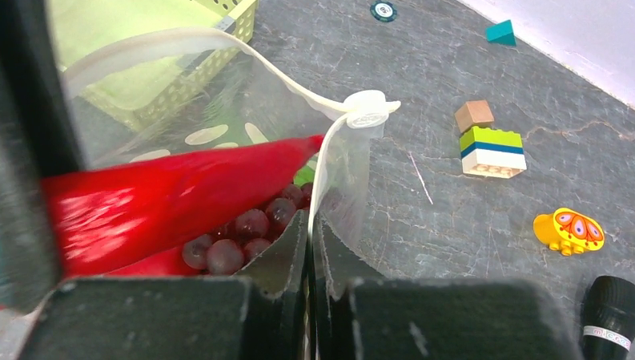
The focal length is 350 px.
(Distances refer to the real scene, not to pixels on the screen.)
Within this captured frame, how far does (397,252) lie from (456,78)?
0.876 ft

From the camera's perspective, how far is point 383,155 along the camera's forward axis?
418mm

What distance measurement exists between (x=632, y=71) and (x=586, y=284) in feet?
1.10

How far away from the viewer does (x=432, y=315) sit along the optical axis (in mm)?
32

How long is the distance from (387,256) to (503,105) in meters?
0.28

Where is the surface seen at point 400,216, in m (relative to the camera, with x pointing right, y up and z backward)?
(0.094, -0.042, -0.393)

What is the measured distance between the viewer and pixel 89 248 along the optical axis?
8.2 cm

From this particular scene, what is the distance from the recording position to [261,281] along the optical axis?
0.248ft

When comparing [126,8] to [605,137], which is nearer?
[126,8]

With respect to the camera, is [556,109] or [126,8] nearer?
[126,8]

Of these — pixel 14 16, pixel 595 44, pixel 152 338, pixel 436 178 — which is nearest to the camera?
pixel 152 338

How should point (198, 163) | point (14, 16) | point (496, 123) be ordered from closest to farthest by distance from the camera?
point (14, 16) → point (198, 163) → point (496, 123)

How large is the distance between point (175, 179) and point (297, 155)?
4.6 centimetres

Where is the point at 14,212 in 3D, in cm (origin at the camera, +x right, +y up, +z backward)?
(-6.1, -0.6, -6.9)

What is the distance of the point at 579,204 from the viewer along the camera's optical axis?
0.44 metres

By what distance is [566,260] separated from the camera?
41.1 centimetres

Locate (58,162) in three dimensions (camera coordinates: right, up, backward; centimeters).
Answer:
(-6.1, 0.4, -8.1)

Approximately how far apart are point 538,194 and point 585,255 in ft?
0.29

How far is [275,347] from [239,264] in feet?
0.45

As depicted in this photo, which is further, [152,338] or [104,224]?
[104,224]

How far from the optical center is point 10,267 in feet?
0.23

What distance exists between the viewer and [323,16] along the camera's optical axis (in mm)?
481

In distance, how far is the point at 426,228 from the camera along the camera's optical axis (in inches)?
15.52
